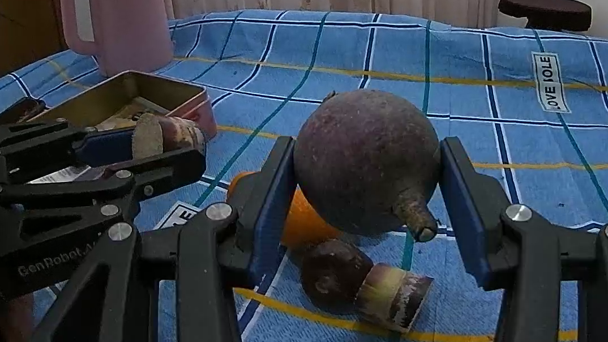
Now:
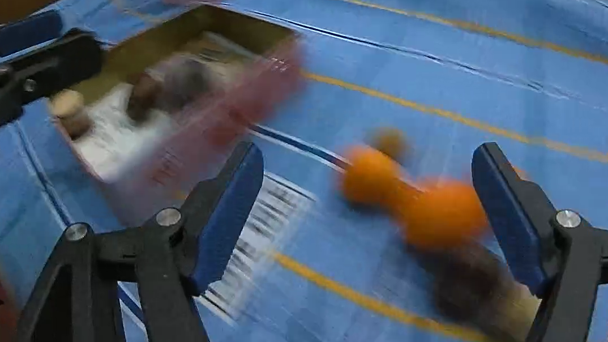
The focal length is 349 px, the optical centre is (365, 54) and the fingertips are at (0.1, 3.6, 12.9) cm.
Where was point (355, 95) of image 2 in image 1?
[257, 139]
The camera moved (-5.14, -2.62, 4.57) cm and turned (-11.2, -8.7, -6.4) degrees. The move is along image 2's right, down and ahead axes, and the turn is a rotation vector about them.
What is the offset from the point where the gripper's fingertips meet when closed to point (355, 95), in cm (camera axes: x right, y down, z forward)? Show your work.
In image 1: (257, 139)
Lens distortion: too large to triangulate
Estimated depth ~ 28.6 cm
Right of the camera = (x - centre x) * depth / focal length = (355 - 365) * 28.6 / 349 = -0.8 cm
Down from the camera = (y - centre y) * depth / focal length = (95 - 54) * 28.6 / 349 = 3.4 cm
From the fingertips = (right, down, depth) - fingertips = (-0.8, 3.4, 28.6) - (0.1, 3.6, 12.9) = (-0.9, -0.2, 15.7) cm
Is that point where the fingertips would close? no
